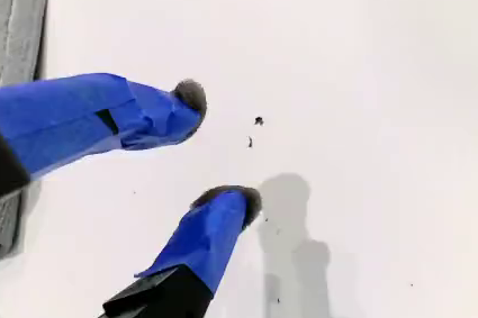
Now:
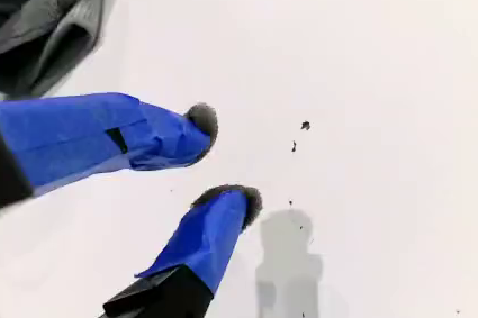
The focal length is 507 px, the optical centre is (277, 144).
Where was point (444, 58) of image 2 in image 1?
[383, 50]
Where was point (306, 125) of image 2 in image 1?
[259, 120]
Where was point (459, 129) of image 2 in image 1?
[400, 117]
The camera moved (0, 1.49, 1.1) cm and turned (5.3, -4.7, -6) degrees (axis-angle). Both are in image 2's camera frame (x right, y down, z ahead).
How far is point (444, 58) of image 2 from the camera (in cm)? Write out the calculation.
In image 1: (383, 50)
Lens distortion: small
Corrected for the turn = (383, 50) rotated by (-5.3, 4.7, 6) degrees = (433, 110)
Parallax in y = 110 − 58 = 52 px
Pixels from centre = 110 − 144 = -34 px
Depth = (focal length × move down − pixels from centre × move ahead) ÷ parallax = (507 × 1.49 − (-34) × 1.1) ÷ 52 = (755.43 − (-37.4)) ÷ 52 = 792.83 ÷ 52 = 15.2 cm
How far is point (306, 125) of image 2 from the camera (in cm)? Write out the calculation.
In image 1: (259, 120)
Lens distortion: small
Corrected for the turn = (259, 120) rotated by (-5.3, 4.7, 6) degrees = (301, 167)
Parallax in y = 167 − 125 = 42 px
Pixels from centre = 167 − 144 = 23 px
Depth = (focal length × move down − pixels from centre × move ahead) ÷ parallax = (507 × 1.49 − 23 × 1.1) ÷ 42 = (755.43 − 25.3) ÷ 42 = 730.13 ÷ 42 = 17.4 cm
